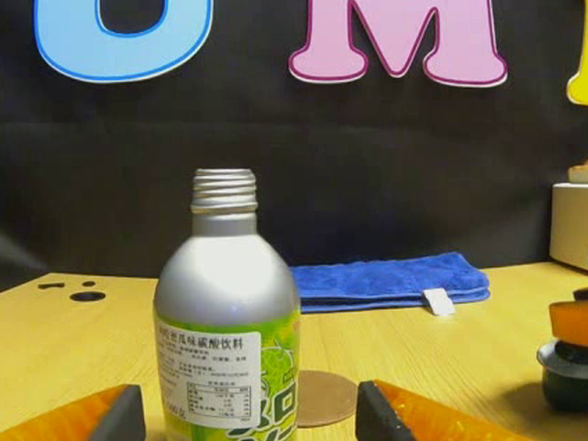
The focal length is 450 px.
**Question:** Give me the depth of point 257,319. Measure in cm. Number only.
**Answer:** 16.5

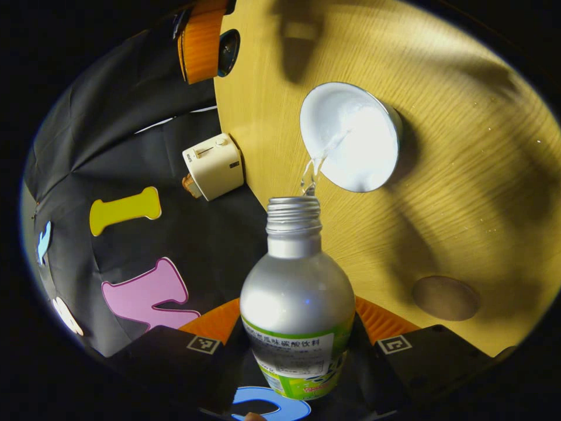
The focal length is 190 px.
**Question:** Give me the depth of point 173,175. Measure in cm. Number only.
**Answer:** 65.1

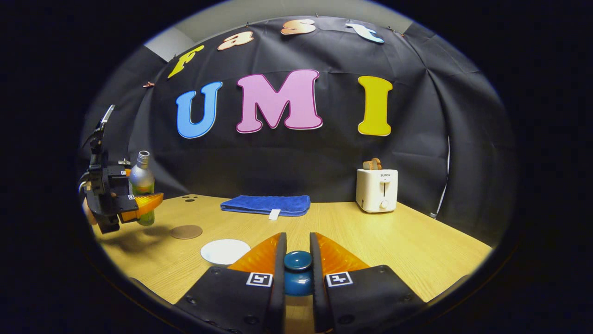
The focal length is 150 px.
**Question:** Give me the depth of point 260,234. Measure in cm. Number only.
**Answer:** 35.6

